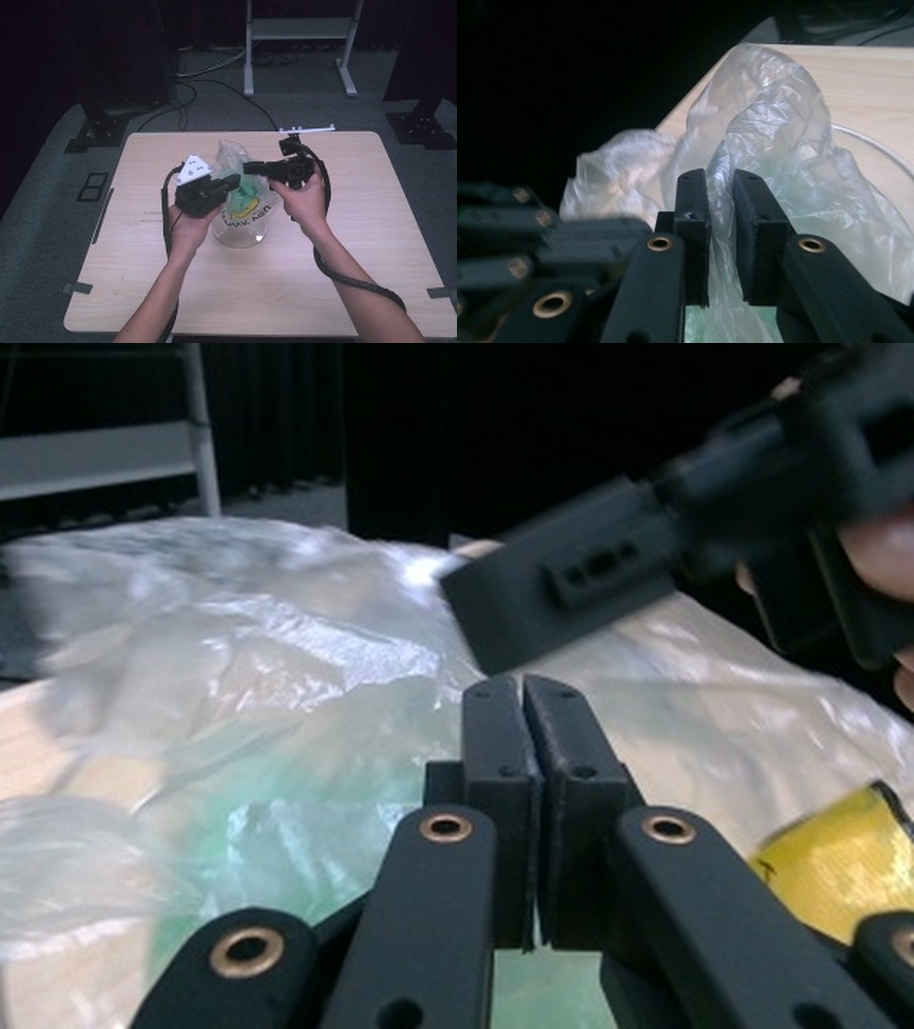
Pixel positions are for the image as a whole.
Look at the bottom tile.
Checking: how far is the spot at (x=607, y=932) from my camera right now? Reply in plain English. Its depth is about 8.0 centimetres.
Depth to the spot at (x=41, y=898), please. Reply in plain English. Roughly 28.2 centimetres from the viewpoint.
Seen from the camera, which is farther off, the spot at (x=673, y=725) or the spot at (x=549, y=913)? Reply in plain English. The spot at (x=673, y=725) is further away.
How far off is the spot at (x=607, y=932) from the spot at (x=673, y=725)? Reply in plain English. approx 37.8 centimetres
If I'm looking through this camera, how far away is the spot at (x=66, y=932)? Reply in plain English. I'd estimate 27.1 centimetres.
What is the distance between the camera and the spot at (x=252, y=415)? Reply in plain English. Depth: 238.1 centimetres.
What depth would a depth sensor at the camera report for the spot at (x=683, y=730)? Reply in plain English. 43.0 centimetres, roughly.
